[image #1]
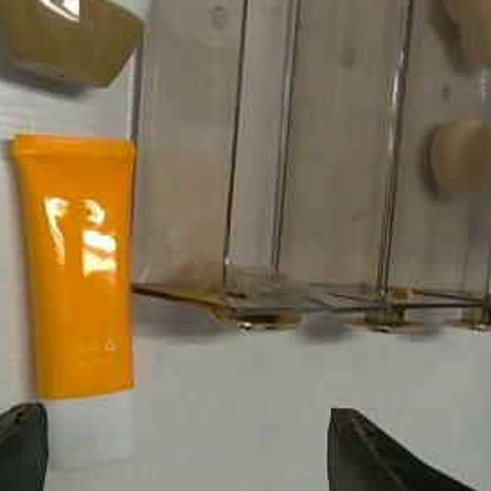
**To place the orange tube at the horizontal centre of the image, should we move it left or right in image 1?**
right

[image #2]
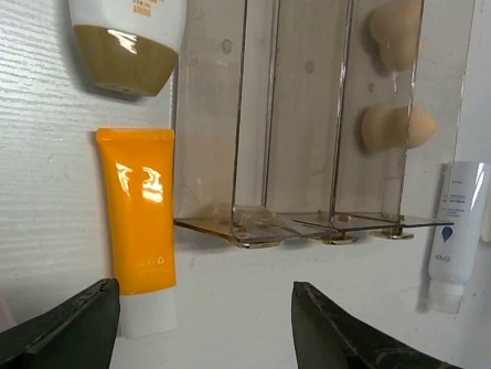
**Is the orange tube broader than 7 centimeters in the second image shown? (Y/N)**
N

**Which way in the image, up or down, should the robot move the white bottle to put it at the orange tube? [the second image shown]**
down

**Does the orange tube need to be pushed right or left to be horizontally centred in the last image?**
right

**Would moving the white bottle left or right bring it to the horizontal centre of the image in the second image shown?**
right

